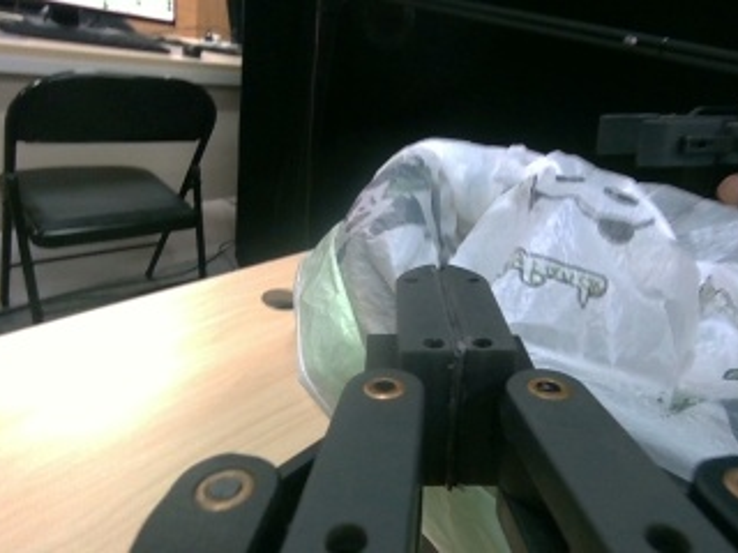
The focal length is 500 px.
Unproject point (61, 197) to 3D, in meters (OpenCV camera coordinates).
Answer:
(-0.755, -0.196, 1.249)

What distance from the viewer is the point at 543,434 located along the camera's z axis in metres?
0.062

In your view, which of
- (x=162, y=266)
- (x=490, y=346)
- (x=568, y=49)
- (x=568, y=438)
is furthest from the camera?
(x=162, y=266)

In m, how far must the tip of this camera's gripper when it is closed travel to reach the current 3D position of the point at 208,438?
0.350

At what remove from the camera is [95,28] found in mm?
1642

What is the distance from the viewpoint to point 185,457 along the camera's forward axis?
0.386 m

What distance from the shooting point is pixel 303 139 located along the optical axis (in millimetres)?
1622

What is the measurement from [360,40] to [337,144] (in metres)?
0.330

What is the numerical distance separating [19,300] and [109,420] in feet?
4.590

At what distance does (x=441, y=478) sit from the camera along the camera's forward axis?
8.3 centimetres

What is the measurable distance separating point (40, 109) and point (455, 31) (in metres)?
1.009

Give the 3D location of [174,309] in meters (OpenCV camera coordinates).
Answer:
(-0.212, 0.037, 0.554)

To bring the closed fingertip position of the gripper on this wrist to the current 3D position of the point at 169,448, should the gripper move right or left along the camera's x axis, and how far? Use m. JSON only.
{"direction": "left", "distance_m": 0.169}

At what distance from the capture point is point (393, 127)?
154.5cm

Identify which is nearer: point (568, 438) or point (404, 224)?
point (568, 438)

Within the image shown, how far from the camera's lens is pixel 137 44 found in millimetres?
1589

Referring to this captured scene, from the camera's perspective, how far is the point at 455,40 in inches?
53.13

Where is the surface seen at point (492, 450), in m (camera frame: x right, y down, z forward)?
(0.020, 0.029, 0.081)

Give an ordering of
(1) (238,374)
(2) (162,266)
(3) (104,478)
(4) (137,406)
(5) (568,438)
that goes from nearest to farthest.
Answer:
(5) (568,438) → (3) (104,478) → (4) (137,406) → (1) (238,374) → (2) (162,266)

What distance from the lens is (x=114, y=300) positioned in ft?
5.288

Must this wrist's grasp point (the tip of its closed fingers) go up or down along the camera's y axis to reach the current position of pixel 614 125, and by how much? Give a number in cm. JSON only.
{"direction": "up", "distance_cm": 9.7}

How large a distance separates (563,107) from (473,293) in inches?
49.48

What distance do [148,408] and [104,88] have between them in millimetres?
884

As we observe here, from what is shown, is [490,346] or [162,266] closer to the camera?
[490,346]

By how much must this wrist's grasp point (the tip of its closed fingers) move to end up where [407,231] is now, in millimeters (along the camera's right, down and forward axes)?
(-3, -21, 48)

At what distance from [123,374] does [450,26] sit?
1.267 meters

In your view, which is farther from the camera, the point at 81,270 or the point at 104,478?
the point at 81,270
